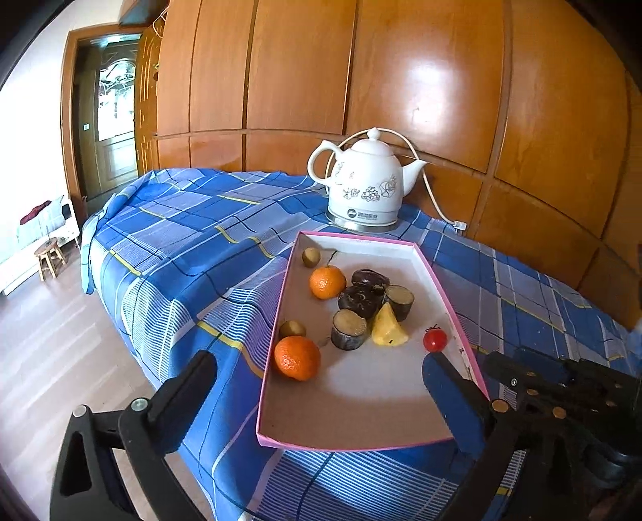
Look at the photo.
Query: Is it the case that point (380,153) lies farther from the camera than point (438,384)? (yes/no)
Result: yes
Query: please estimate depth for point (129,305)
Result: approximately 269 millimetres
Query: So how far away from us is point (191,185) in this picture?
Result: approximately 651 millimetres
Query: How much farther into the scene does point (261,105) lie than point (197,237)?
Result: approximately 269 millimetres
Query: Guess how far point (450,89) is from the lens.
Result: approximately 375 millimetres
Query: How far from point (129,305) is point (191,185)?
Result: approximately 520 millimetres
Query: Find the real distance, not the image one, between point (261,105) and point (380,153).
Result: approximately 505 millimetres
